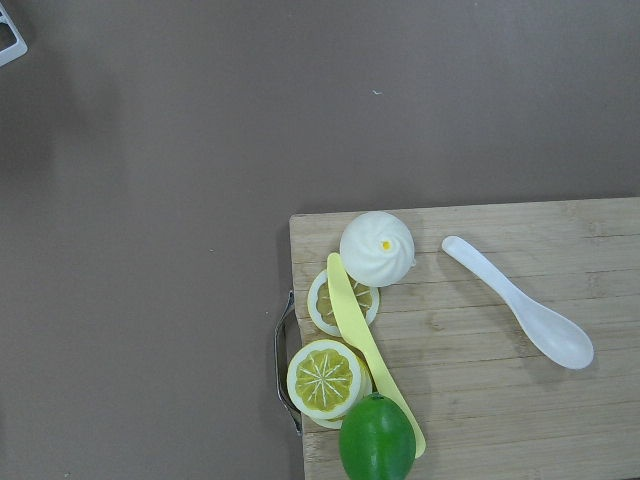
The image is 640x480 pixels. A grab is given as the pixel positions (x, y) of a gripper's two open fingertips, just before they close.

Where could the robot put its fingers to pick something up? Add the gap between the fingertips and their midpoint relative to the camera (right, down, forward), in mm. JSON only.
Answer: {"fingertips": [[353, 205], [394, 296]], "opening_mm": 81, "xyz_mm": [43, 7, 376]}

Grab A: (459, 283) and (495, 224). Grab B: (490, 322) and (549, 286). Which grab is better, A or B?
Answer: B

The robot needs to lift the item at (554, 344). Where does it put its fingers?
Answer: [[497, 323], [526, 283]]

